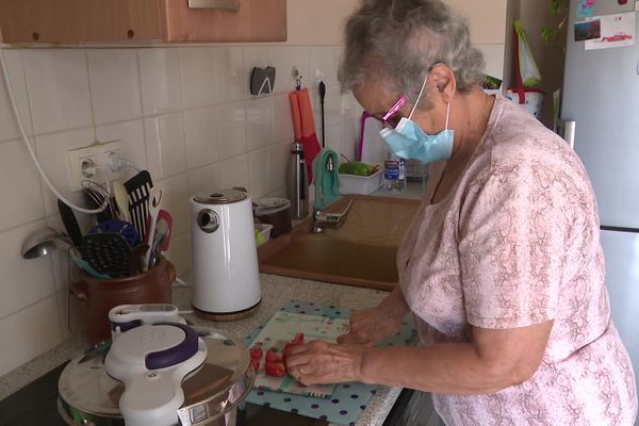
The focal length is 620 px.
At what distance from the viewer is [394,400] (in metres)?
1.05

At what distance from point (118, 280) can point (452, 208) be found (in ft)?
1.89

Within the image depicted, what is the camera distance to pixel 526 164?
813mm

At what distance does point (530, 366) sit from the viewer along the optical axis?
2.76ft

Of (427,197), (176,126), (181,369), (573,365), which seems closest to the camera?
(181,369)

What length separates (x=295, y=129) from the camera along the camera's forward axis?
204 centimetres

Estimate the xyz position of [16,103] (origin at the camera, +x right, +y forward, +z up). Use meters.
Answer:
(-0.51, 1.04, 0.18)

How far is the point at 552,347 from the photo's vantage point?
949 millimetres

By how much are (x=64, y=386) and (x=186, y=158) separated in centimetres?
79

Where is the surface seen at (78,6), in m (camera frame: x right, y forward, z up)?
(-0.37, 0.95, 0.31)

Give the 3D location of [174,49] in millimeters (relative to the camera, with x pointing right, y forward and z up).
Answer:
(-330, 1413, 371)

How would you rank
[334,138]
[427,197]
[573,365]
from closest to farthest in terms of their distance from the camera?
[573,365] < [427,197] < [334,138]

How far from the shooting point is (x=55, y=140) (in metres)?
1.13

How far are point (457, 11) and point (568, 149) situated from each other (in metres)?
0.26

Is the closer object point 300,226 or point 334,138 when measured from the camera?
point 300,226

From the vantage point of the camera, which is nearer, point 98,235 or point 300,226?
point 98,235

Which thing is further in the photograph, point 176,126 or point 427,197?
point 176,126

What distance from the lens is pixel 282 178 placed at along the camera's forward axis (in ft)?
6.56

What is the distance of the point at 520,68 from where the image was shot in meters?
2.72

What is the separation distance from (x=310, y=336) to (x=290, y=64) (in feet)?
3.47

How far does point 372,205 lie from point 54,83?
1.24 m

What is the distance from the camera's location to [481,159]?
868mm

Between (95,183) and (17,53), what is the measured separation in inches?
11.1
